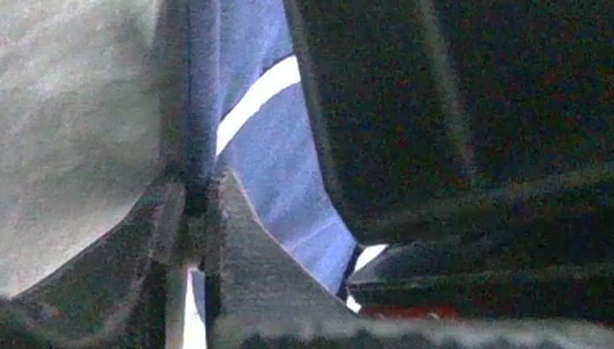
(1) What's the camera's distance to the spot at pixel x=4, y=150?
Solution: The spot at pixel x=4, y=150 sits 11.1 cm from the camera.
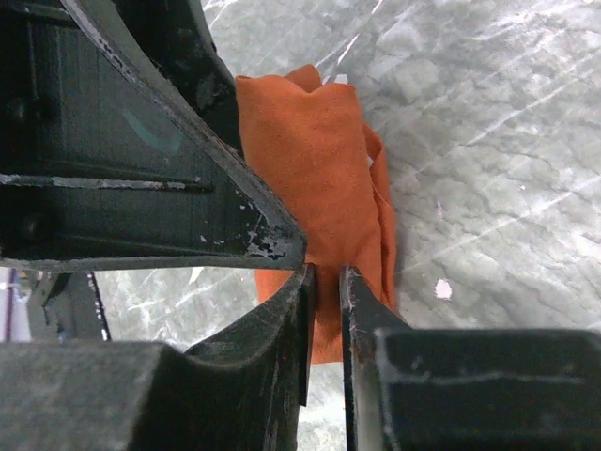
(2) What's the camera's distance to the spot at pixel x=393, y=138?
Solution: The spot at pixel x=393, y=138 sits 17.1 cm from the camera.
